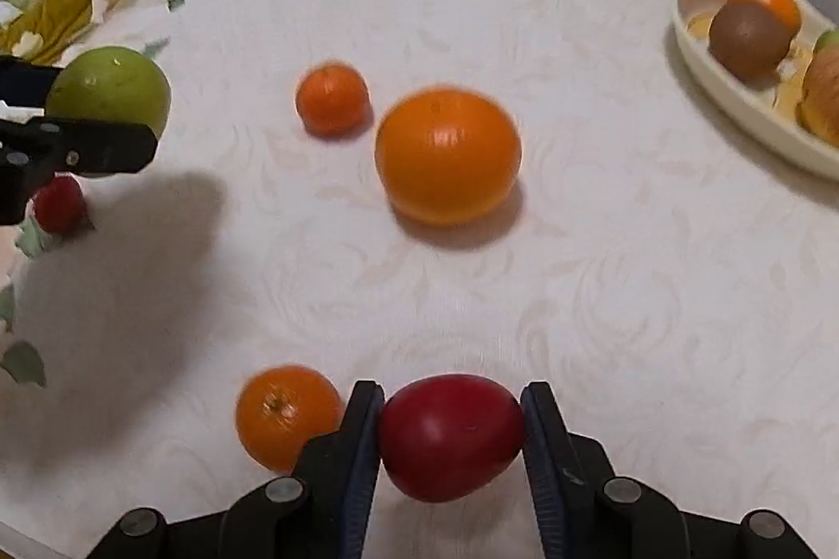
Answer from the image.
If the small orange at pixel column 289, row 405 is struck on the side facing toward the green apple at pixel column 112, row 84, which way does it get knocked from the camera's view, left or right? -> Right.
To push the green apple closer to the brown fruit at pixel column 751, row 41, which way in the camera image should the gripper shove it, left or right? -> Right.
Two claims: the brown fruit at pixel column 751, row 41 is to the left of the red fruit at pixel column 449, row 434, or the brown fruit at pixel column 751, row 41 is to the right of the red fruit at pixel column 449, row 434, from the camera's view. Which direction appears in the false claim: left or right? -> Left.
Ignoring the half of the frame that the small orange at pixel column 289, row 405 is in, which half remains to look at, right or left? -> Right.
Does the red fruit at pixel column 449, row 434 fall short of being as far from the camera as the brown fruit at pixel column 751, row 41? -> Yes.
A list sorted from nearest to farthest from the camera puts the brown fruit at pixel column 751, row 41 before the green apple. Is that order correct or wrong? -> Wrong.
